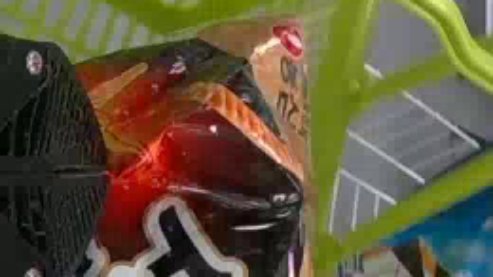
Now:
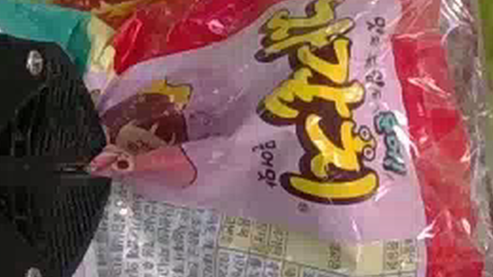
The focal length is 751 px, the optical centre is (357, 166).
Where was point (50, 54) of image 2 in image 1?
on the gripper
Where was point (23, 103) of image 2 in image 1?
on the gripper
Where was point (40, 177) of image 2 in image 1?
on the gripper
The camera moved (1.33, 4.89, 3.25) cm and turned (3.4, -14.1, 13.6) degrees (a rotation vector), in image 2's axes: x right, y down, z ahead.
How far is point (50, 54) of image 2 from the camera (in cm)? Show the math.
Match in image 1: it moves with the camera, so can't triangulate
Estimated depth ≈ 14.6 cm
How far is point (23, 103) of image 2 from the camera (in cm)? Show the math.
Match in image 1: it moves with the camera, so can't triangulate
Estimated depth ≈ 13.9 cm
